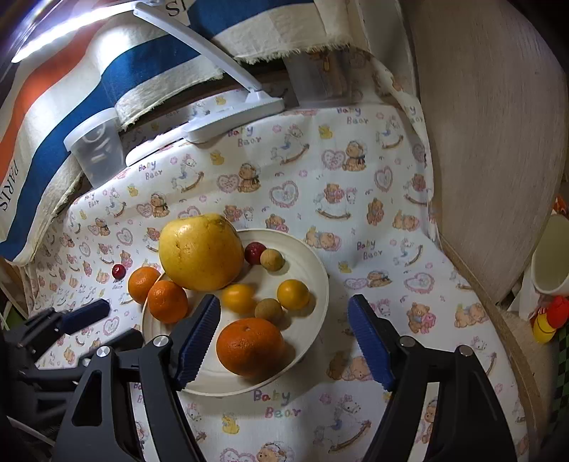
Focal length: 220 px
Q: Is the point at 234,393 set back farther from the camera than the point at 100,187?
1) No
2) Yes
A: 1
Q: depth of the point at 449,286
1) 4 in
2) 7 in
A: 2
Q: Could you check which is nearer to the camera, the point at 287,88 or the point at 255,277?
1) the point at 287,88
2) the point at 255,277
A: 2
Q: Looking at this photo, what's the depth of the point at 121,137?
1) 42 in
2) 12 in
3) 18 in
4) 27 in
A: 2
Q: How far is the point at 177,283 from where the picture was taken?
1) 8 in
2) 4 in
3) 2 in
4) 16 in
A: 1
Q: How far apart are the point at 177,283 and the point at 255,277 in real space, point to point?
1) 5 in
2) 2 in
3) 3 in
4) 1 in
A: 3
